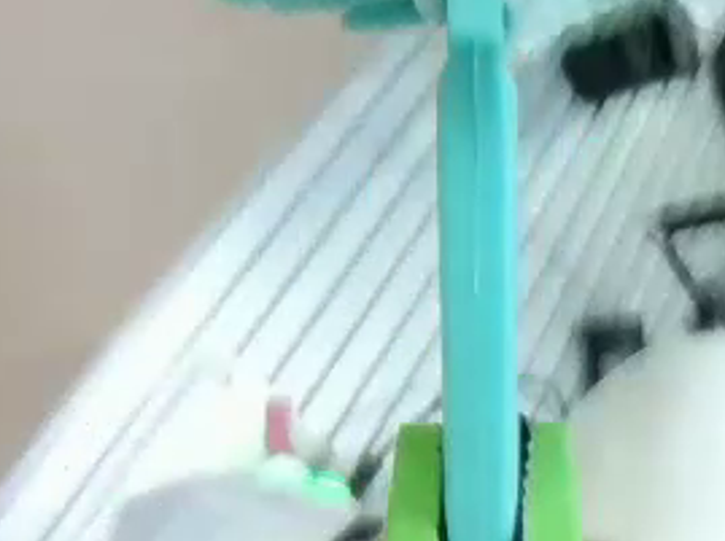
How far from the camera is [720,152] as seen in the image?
3.349 feet

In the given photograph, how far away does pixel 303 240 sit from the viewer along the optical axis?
2.142 ft

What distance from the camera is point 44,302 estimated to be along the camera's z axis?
39.5 centimetres

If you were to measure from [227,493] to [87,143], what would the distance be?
0.210m

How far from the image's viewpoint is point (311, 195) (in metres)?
0.663

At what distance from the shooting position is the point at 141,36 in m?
0.439

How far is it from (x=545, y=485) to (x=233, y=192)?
0.347 metres

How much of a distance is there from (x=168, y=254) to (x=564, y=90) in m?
0.529

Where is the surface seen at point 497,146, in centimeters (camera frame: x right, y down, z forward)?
(1.6, -1.5, 11.7)

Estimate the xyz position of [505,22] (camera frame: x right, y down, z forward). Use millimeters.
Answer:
(17, -30, 116)

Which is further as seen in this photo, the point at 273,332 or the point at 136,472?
the point at 273,332

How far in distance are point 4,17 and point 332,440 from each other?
35.5 cm

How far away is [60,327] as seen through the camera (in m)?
0.398

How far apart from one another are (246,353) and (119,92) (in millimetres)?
230

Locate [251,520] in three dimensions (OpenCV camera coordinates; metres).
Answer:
(-0.056, 0.127, 0.483)

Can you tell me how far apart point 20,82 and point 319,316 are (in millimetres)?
301

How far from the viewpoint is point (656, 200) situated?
3.041 feet

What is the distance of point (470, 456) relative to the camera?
12.2 cm

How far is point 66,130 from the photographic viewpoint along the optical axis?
40.9cm
